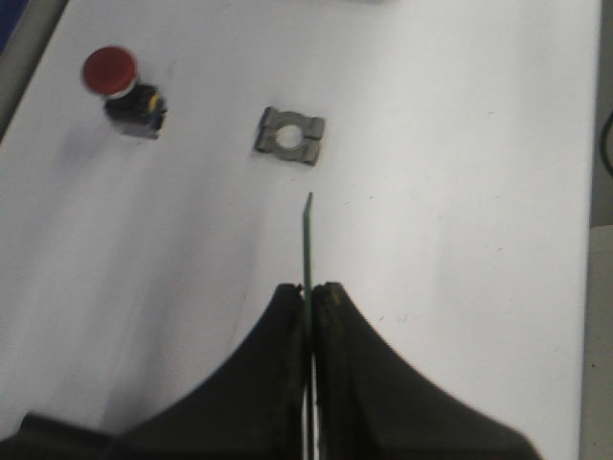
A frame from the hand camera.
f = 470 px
- the surface at (397, 40) camera range: 41.7 centimeters
- the surface at (92, 58) camera range: 33.5 centimeters
- the surface at (79, 31) camera range: 43.4 centimeters
